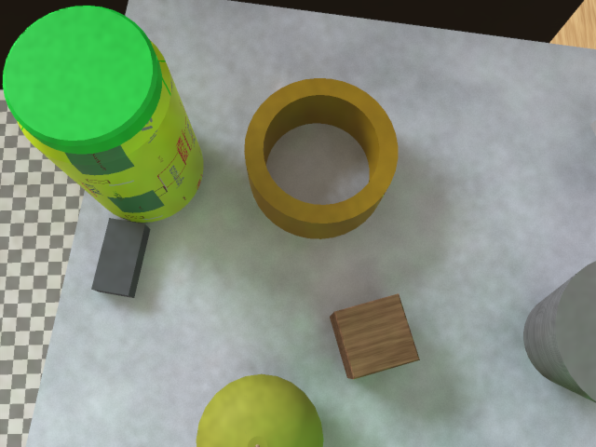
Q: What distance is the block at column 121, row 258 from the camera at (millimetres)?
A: 402 mm.
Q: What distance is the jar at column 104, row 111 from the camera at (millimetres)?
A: 283 mm.
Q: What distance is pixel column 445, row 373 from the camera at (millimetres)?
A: 404 mm.
